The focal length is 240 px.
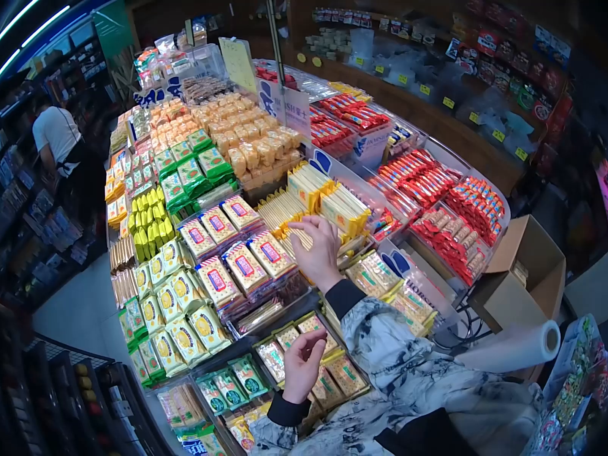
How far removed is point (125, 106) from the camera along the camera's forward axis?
3.11 metres

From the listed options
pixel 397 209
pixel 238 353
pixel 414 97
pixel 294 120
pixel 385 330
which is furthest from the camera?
pixel 414 97

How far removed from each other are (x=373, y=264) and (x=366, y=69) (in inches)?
88.15

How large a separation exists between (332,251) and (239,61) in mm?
725

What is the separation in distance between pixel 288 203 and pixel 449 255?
53.1 cm

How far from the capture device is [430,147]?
3.464ft

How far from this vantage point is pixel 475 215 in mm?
731

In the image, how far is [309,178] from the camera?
62.2 cm

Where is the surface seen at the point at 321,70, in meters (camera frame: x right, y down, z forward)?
(0.225, -1.964, 2.443)

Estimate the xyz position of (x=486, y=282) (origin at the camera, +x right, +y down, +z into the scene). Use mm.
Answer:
(707, 214, 683)

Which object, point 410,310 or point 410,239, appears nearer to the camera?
point 410,310

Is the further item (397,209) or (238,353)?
(397,209)

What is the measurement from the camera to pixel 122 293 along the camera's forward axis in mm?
600

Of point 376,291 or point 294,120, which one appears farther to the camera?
point 294,120

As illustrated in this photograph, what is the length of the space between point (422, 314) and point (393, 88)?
2.17 m

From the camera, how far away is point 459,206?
0.79 meters

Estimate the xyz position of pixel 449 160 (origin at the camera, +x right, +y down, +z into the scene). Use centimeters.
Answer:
(76.5, -35.2, 102.2)

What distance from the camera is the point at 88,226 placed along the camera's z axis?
154.6 centimetres

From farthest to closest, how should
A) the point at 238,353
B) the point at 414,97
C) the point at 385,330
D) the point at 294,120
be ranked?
the point at 414,97, the point at 294,120, the point at 238,353, the point at 385,330

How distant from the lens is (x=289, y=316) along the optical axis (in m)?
0.62

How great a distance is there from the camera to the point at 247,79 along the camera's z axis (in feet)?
2.26

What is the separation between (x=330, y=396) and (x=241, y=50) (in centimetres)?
103.3

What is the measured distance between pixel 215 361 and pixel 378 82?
251.4 cm
